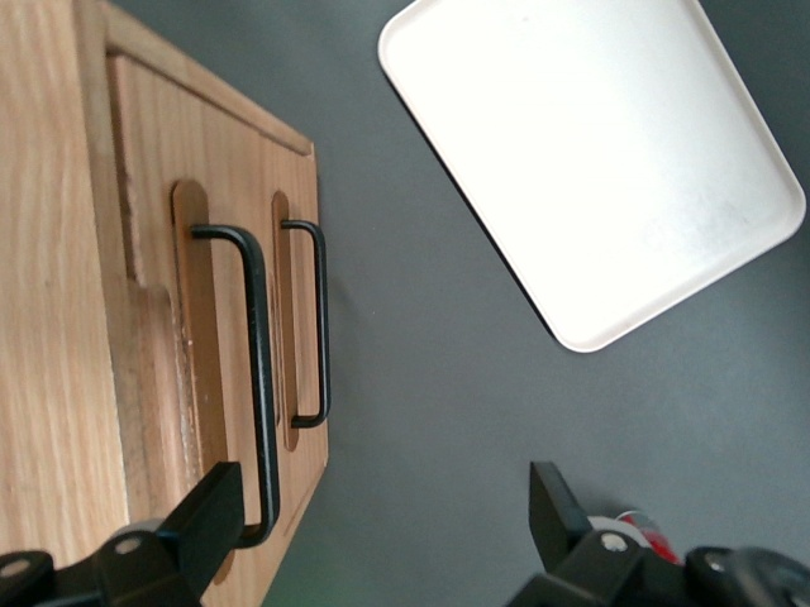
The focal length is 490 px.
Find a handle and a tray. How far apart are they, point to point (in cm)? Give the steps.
Handle: pixel (291, 224), depth ≈ 37.9 cm
Tray: pixel (600, 133), depth ≈ 47.5 cm
Offset in the image plane ≈ 29.7 cm
Depth offset = 47.5 - 37.9 = 9.6 cm
Distance = sqrt(offset in the image plane^2 + depth offset^2) = sqrt(29.7^2 + 9.6^2) = 31.2 cm
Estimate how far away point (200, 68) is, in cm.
24.9
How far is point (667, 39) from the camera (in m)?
0.457
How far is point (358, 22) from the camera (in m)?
0.472
